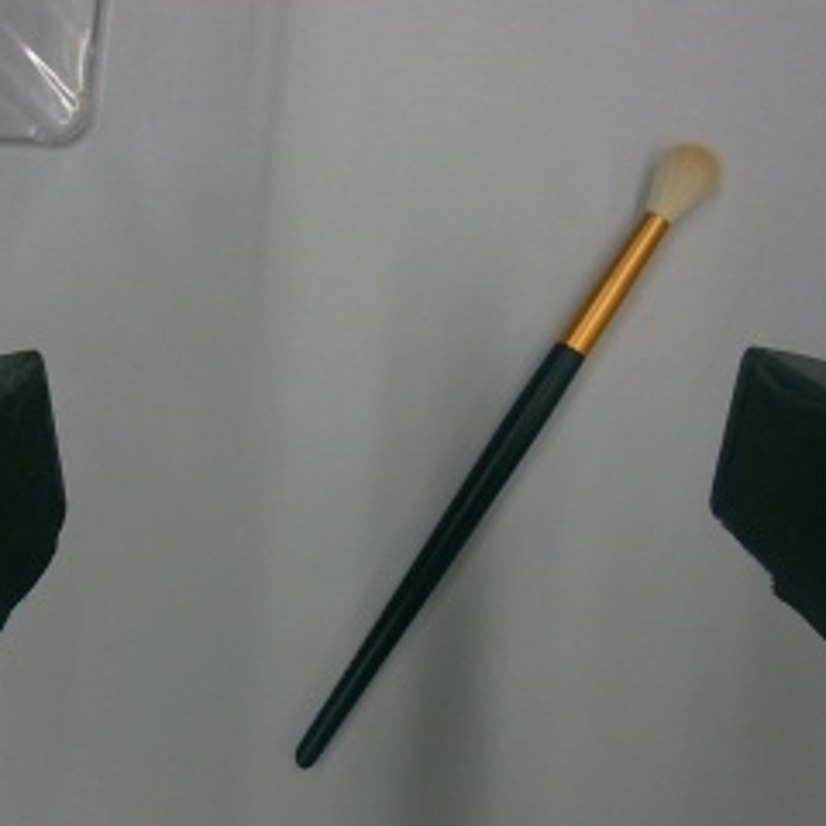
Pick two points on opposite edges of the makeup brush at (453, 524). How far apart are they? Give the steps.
Actual span: about 16.8 cm
Edges: (297, 759), (704, 149)
Apparent span = sqrt((704 - 297)^2 + (759 - 149)^2) = 733 px
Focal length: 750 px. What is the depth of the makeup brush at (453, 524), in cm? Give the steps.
Depth = focal length * actual span / apparent span = 750 * 16.8 / 733 = 17.2 cm
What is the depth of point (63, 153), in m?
0.19
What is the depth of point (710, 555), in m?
0.17
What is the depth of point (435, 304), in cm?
17.7
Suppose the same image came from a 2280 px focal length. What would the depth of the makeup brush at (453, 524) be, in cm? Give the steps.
Depth = focal length * actual span / apparent span = 2280 * 16.8 / 733 = 52.3 cm
